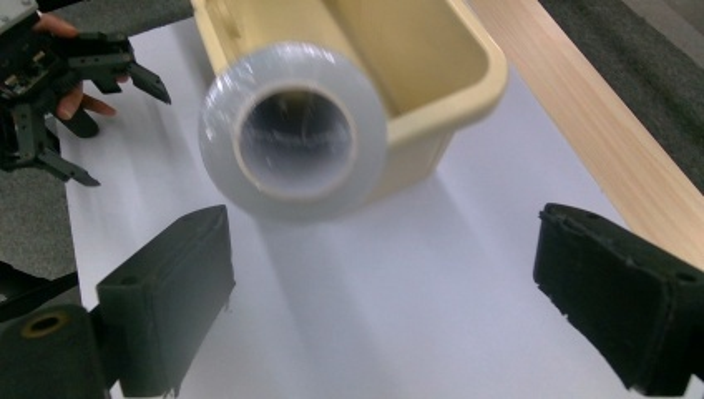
Q: Could you work out the distance between the surface at (674, 148) and the surface at (608, 280)?
A. 287.7 cm B. 132.3 cm
A: B
Q: Could you work out the distance between the surface at (645, 80) and the surface at (261, 32)?
A. 177.1 cm B. 124.8 cm C. 356.3 cm D. 251.2 cm
A: B
Q: Could you work out the distance between the surface at (93, 258) and the surface at (321, 35)?
A. 33.5 cm B. 17.4 cm C. 9.1 cm D. 4.7 cm
A: A
Q: So how far away from us is the surface at (93, 258) in this picture?
A. 7.3 cm B. 15.9 cm C. 3.3 cm D. 34.7 cm
A: D
Q: From the camera, how far is the surface at (608, 280)?
A. 0.9 cm B. 3.6 cm C. 1.8 cm D. 7.2 cm
A: D
Q: Estimate the extra distance from the camera to the surface at (674, 148) compared with the surface at (321, 35).
A. 31.2 cm B. 62.2 cm C. 123.8 cm
A: B
